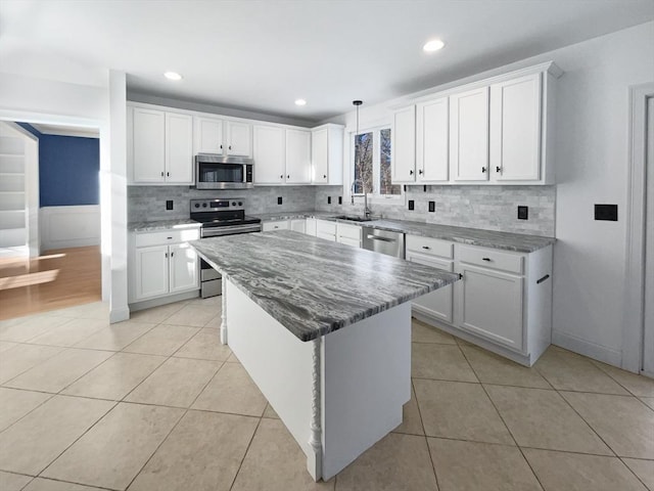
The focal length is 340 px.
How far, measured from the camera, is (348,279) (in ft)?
5.44

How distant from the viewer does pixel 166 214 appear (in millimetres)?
4352

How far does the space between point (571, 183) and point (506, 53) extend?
1219mm

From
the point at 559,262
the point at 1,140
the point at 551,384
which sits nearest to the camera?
the point at 551,384

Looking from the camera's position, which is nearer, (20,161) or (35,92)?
(35,92)

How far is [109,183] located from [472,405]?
12.4 feet

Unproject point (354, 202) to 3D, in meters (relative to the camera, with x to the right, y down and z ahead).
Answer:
(0.40, -0.64, 5.03)

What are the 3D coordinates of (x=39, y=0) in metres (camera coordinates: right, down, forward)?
(-1.79, -1.52, 2.11)

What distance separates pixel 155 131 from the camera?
3895 mm

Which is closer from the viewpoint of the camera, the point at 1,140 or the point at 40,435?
the point at 40,435

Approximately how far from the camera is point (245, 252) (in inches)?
89.6

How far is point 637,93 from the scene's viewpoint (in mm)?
2367

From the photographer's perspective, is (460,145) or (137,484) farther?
(460,145)

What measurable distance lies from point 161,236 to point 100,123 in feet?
4.65

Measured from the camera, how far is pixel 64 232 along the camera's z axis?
721cm

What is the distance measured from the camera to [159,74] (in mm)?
3404

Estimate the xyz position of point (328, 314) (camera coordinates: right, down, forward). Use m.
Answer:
(0.01, 0.25, 1.22)

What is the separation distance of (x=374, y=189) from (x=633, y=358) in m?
3.17

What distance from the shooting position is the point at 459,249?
293 cm

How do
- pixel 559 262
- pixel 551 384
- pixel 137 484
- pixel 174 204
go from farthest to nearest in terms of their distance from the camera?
1. pixel 174 204
2. pixel 559 262
3. pixel 551 384
4. pixel 137 484

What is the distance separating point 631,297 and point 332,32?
292 centimetres

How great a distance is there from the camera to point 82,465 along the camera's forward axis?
1.64 meters

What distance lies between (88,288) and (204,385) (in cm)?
328
